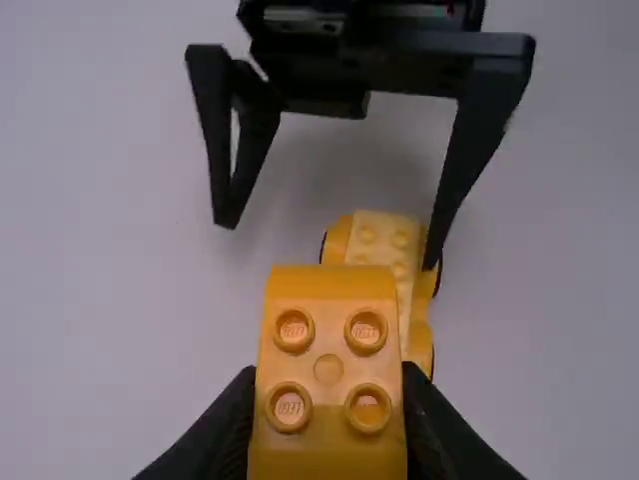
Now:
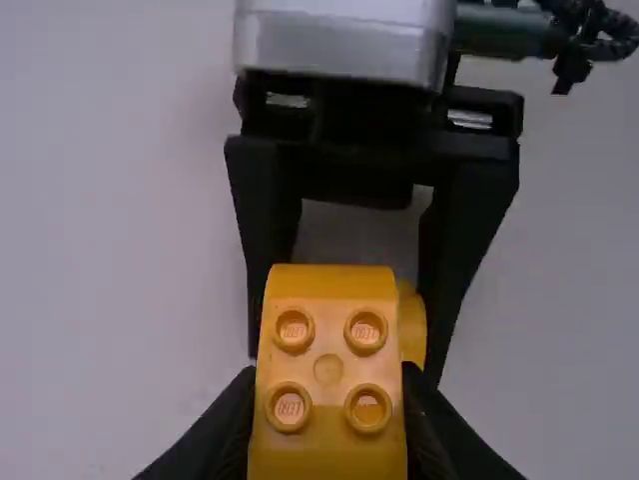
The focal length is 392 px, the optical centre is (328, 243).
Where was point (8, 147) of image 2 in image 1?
[96, 140]
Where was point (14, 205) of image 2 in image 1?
[109, 189]
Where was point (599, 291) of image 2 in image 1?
[594, 252]
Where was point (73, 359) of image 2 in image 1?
[174, 308]
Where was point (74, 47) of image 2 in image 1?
[135, 47]
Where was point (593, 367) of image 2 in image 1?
[584, 312]
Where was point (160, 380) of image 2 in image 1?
[242, 323]
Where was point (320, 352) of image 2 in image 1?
moved
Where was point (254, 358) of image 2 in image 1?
hidden
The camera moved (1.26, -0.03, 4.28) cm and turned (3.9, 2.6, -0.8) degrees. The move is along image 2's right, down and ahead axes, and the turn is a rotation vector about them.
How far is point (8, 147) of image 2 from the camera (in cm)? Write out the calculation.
In image 1: (96, 140)
Lens distortion: small
Without the rotation = (96, 140) rotated by (-3.9, -2.6, 0.8) degrees = (77, 162)
Shift in x = 77 - 8 = 69 px
Pixels from centre = 77 - 328 = -251 px
Depth = (focal length * move right - pixels from centre * move ahead) / shift = (392 * 1.26 - (-251) * 4.28) / 69 = (493.92 - (-1074.28)) / 69 = 1568.2 / 69 = 22.7 cm
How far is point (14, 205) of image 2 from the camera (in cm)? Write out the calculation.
In image 1: (109, 189)
Lens distortion: small
Without the rotation = (109, 189) rotated by (-3.9, -2.6, 0.8) degrees = (87, 212)
Shift in x = 87 - 14 = 73 px
Pixels from centre = 87 - 328 = -241 px
Depth = (focal length * move right - pixels from centre * move ahead) / shift = (392 * 1.26 - (-241) * 4.28) / 73 = (493.92 - (-1031.48)) / 73 = 1525.4 / 73 = 20.9 cm
